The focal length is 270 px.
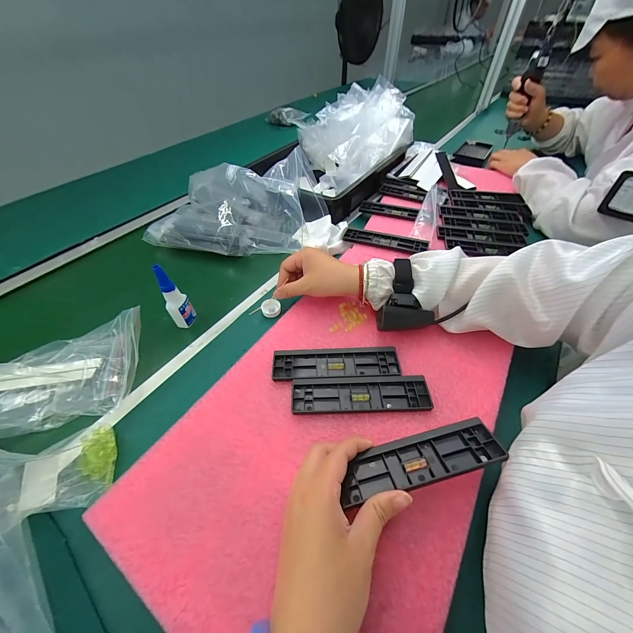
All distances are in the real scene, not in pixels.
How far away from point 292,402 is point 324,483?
11.4 centimetres

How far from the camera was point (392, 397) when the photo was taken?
1.044 ft

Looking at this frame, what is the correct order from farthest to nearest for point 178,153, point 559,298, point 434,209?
1. point 178,153
2. point 434,209
3. point 559,298

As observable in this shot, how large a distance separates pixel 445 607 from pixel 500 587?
5.0cm

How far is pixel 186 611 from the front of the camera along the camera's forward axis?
0.210 meters

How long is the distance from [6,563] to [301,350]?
0.323 m

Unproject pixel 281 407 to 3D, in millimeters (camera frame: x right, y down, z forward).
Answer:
(-41, 107, 318)

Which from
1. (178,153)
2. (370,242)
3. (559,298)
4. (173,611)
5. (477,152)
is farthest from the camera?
(178,153)

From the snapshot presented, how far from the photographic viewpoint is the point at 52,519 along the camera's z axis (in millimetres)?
262

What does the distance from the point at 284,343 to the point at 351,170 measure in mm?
571

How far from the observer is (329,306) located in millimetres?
421

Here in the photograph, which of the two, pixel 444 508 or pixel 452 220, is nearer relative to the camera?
pixel 444 508

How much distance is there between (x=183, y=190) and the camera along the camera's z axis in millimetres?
1015

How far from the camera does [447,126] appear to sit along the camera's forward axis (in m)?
1.532

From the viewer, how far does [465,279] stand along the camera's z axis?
34.5 centimetres

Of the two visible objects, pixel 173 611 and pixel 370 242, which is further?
pixel 370 242

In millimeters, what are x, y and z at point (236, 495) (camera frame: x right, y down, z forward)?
(-77, 173, 262)

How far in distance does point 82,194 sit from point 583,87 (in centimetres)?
222.0

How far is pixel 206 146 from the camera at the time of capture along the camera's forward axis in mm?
1007

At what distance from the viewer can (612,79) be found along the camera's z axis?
554mm

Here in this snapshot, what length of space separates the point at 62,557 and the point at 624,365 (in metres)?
0.507

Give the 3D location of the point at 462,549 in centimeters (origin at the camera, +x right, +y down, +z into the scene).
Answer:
(12.4, 19.9, 23.1)

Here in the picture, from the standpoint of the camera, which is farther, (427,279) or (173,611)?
(427,279)
